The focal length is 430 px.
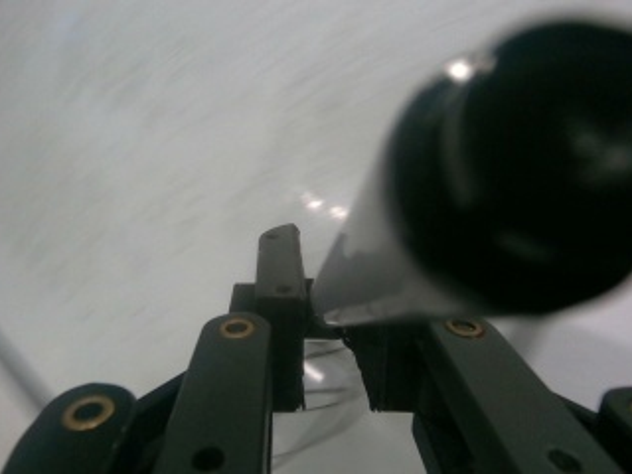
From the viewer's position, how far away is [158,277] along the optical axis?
0.16 metres

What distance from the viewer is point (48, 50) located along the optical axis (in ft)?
0.80

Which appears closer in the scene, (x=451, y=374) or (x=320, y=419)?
(x=451, y=374)

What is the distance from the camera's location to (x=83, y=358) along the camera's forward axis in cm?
16.8

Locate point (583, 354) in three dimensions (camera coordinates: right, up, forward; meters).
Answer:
(0.130, -0.057, 0.217)

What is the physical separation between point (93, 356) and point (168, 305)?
43 mm

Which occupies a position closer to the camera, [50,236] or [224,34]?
[224,34]

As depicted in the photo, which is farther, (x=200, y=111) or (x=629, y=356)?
(x=629, y=356)

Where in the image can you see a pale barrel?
(500, 186)

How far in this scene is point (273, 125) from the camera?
154 millimetres

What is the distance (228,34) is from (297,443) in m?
0.16

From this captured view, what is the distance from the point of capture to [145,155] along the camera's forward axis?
0.594 feet

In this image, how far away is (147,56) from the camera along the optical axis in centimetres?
19.8

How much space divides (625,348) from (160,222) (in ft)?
0.74

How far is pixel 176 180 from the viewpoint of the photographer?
169mm

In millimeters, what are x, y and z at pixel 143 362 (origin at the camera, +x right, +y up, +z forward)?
(-64, -47, 154)

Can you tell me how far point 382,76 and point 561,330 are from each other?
0.553 ft

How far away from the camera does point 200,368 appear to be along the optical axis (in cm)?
6.3
